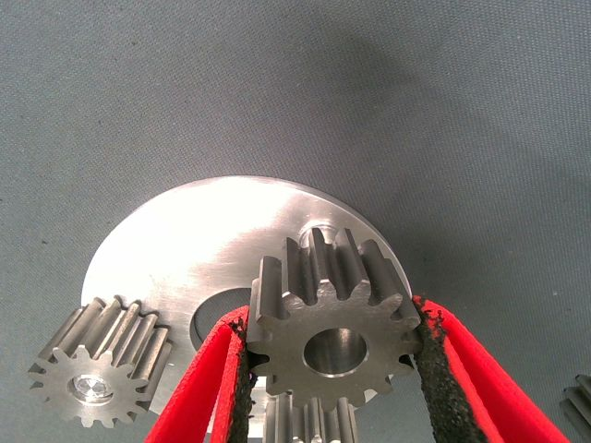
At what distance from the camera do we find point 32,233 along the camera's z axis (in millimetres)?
134

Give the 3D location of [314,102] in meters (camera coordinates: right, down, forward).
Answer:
(0.004, -0.037, 0.117)

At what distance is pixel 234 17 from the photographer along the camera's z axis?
0.105m

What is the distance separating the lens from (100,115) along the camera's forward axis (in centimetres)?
11.6

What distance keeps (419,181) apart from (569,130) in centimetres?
5.4

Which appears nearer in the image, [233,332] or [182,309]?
[233,332]

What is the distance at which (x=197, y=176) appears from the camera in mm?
126

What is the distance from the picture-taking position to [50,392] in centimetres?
12.4

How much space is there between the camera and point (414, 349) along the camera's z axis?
0.273ft

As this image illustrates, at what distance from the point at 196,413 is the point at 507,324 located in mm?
149

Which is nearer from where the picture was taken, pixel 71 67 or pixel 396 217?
pixel 71 67

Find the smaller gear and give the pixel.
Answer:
(334, 328)

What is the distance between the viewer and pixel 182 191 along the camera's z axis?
0.402 ft

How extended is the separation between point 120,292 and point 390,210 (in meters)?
0.109

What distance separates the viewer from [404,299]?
0.275 feet

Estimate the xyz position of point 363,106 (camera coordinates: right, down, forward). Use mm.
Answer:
(21, -37, 118)

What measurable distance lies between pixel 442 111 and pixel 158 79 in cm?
9.4

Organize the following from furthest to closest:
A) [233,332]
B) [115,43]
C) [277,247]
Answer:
[277,247], [115,43], [233,332]
